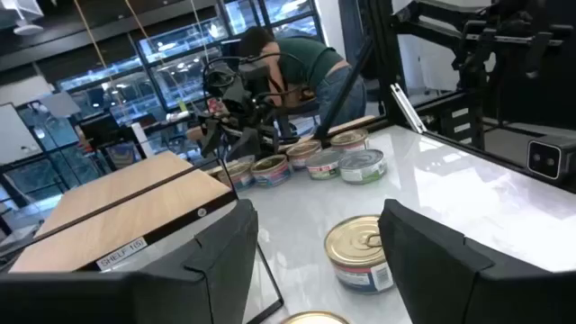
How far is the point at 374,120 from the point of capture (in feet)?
2.255

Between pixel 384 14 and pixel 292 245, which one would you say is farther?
pixel 384 14

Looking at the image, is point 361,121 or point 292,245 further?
point 361,121

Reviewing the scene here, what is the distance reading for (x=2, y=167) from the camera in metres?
3.191

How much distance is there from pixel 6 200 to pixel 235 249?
4383 mm

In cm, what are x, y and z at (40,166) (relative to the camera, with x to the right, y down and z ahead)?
(-284.9, 2.1, 328.3)

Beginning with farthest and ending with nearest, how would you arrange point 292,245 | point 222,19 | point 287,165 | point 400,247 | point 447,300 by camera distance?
1. point 222,19
2. point 287,165
3. point 292,245
4. point 400,247
5. point 447,300

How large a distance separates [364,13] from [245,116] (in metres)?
0.396

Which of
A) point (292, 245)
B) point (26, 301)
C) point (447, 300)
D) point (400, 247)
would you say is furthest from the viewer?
point (292, 245)

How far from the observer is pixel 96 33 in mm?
3265

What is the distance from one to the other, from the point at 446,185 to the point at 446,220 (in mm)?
71

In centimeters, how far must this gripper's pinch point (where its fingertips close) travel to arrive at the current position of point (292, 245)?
27.4

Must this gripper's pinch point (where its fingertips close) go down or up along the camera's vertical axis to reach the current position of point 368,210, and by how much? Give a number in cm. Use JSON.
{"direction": "down", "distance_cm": 4.0}

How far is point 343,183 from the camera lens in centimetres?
46.7

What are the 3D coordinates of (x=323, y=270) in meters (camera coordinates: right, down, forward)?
(0.035, 0.114, 0.316)

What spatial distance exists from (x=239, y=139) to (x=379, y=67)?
405 mm

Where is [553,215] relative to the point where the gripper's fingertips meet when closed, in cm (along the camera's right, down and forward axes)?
(24.9, 3.1, 17.5)

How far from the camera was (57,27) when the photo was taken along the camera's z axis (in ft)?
10.591

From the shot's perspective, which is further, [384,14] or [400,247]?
[384,14]

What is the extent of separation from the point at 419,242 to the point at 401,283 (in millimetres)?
19

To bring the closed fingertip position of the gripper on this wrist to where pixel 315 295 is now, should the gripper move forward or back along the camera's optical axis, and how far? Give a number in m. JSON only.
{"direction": "forward", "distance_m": 0.179}

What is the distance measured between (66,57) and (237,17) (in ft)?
6.689

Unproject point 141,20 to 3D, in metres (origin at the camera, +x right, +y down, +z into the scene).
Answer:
(-1.667, -1.618, 3.225)

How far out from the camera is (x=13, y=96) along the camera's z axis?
329.4 cm

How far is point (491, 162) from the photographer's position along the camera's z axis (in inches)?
15.50

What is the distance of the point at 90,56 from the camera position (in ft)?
10.917

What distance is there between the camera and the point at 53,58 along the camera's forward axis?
129.49 inches
